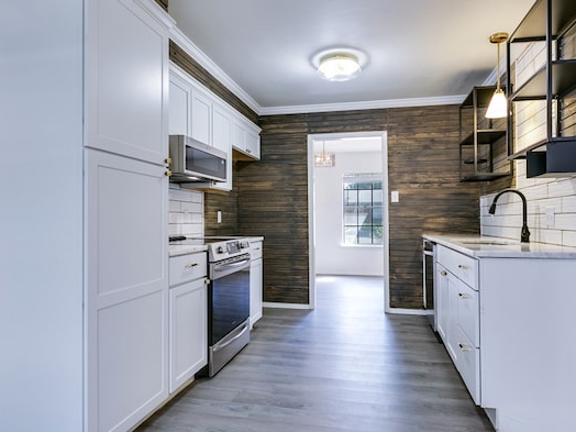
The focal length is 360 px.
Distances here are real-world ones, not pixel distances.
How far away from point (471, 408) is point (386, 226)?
94.8 inches

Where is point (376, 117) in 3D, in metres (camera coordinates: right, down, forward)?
(1.07, -1.19, 4.30)

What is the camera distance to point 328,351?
9.85 ft

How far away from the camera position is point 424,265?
3.74m

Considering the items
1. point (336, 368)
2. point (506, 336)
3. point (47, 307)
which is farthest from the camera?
point (336, 368)

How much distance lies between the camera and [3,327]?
1.57 m

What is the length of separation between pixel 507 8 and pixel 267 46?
5.73 ft

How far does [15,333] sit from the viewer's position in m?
1.56

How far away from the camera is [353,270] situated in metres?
7.03

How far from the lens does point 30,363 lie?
1549 mm

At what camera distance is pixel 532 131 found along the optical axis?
2.61 metres

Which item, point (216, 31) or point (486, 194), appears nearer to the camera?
point (216, 31)

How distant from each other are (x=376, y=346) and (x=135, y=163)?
7.96 feet

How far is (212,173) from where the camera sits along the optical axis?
3044 millimetres

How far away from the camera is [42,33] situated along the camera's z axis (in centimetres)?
153

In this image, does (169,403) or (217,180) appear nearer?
(169,403)

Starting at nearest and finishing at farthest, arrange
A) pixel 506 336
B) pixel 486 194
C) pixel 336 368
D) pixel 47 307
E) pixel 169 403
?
pixel 47 307 → pixel 506 336 → pixel 169 403 → pixel 336 368 → pixel 486 194

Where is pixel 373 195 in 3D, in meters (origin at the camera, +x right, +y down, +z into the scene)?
(1.71, -0.42, 7.12)

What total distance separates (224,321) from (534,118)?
275 cm

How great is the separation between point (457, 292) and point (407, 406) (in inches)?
30.7

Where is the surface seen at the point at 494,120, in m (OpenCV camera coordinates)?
(2.03, -0.94, 3.46)

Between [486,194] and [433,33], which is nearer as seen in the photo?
[433,33]

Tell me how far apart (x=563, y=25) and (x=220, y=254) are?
261cm
